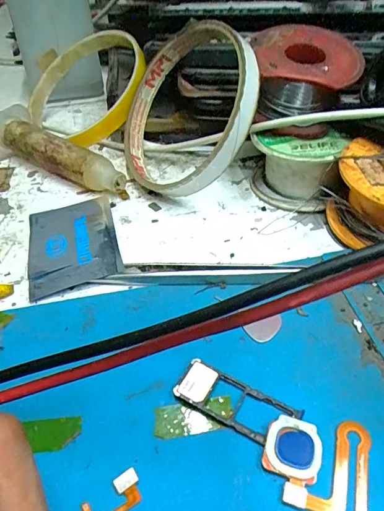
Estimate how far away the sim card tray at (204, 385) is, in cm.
12.7
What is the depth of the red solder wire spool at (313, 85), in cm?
19.2
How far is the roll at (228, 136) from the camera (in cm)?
19.8
